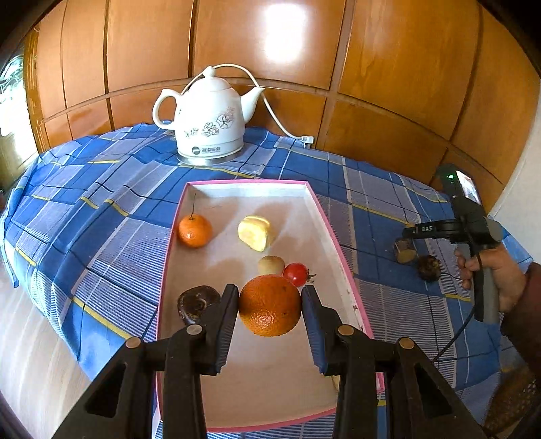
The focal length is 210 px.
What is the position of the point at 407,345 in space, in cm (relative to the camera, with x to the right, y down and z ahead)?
(5.5, 4.4, 6.1)

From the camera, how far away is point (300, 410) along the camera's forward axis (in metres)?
0.13

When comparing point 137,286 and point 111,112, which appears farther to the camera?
point 111,112

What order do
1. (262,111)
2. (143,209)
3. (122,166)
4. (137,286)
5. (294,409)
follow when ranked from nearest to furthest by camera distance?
1. (294,409)
2. (137,286)
3. (143,209)
4. (122,166)
5. (262,111)

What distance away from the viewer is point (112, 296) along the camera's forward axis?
180mm

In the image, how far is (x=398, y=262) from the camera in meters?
0.27

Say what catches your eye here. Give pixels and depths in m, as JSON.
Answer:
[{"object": "red tomato", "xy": [296, 274], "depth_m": 0.208}, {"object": "small tan fruit", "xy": [271, 265], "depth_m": 0.211}, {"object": "dark brown fruit", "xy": [196, 303], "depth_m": 0.171}, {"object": "small mandarin", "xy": [195, 230], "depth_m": 0.225}, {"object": "white ceramic kettle", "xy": [211, 118], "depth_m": 0.326}, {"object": "pink-rimmed white tray", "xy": [315, 242], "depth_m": 0.270}]

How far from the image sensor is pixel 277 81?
0.42 meters

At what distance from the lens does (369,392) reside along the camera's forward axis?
1.75 inches

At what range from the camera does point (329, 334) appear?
76 millimetres

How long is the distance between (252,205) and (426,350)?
12.55 inches

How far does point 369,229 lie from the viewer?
0.32 m

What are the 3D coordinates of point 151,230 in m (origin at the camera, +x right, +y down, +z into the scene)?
(-0.163, -0.008, 0.257)

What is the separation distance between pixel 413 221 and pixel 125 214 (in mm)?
531

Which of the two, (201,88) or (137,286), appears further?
(201,88)

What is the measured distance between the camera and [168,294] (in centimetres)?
18.2

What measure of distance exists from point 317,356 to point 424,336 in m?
0.23

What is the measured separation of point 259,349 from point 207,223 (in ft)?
0.49
